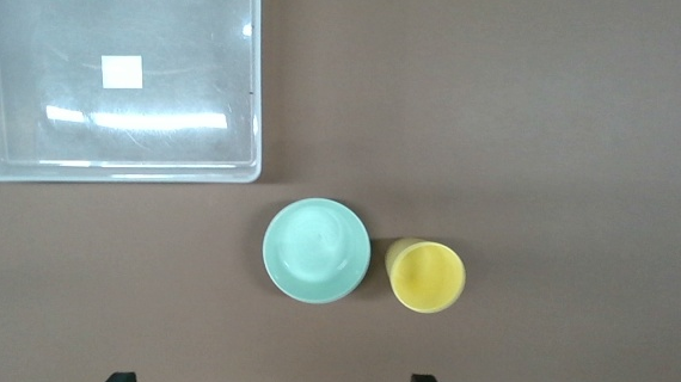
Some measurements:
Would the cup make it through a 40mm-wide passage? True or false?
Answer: False
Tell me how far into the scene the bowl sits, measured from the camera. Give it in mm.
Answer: Roughly 552mm.
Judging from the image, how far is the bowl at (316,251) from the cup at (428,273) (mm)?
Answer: They're about 132mm apart.
